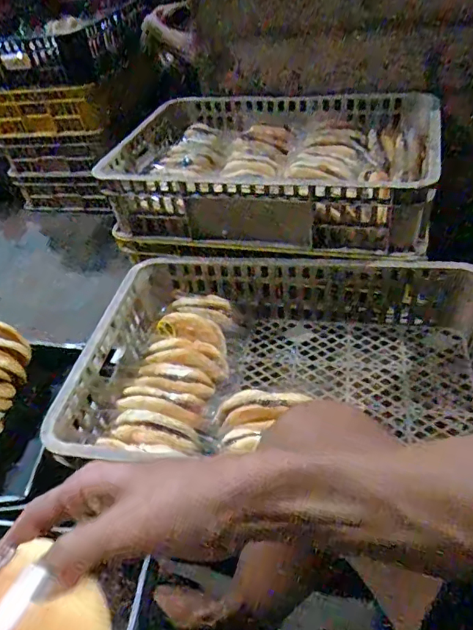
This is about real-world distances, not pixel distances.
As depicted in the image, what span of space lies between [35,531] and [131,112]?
4.883ft

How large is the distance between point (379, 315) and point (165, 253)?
1.434 feet

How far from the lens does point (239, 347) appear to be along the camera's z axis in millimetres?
912

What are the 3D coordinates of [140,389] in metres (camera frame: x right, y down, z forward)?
(-0.146, 0.112, 0.745)

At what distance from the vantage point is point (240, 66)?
1.134 metres

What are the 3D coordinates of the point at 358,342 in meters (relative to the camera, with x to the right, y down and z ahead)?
(0.223, 0.050, 0.901)

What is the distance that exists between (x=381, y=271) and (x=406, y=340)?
0.446 feet

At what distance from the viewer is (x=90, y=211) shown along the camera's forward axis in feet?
5.464

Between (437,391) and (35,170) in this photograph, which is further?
(35,170)

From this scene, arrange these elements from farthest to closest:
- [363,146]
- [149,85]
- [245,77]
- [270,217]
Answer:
[149,85] > [245,77] > [363,146] > [270,217]

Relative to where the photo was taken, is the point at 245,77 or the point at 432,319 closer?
the point at 432,319

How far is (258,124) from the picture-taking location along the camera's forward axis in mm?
1128

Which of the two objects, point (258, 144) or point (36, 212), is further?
point (36, 212)

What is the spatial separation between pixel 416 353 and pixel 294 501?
66.4 centimetres

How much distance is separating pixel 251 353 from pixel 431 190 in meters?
0.412

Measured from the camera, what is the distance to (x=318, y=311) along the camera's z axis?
93.8cm

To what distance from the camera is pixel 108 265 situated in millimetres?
1742

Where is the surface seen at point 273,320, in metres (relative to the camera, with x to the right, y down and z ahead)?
(0.072, 0.010, 0.953)

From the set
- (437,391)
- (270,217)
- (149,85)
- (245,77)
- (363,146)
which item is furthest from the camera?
(149,85)

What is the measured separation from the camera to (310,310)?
0.942 meters

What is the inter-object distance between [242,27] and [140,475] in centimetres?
99.1

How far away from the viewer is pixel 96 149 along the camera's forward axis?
1534 millimetres

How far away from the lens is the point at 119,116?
1.471m
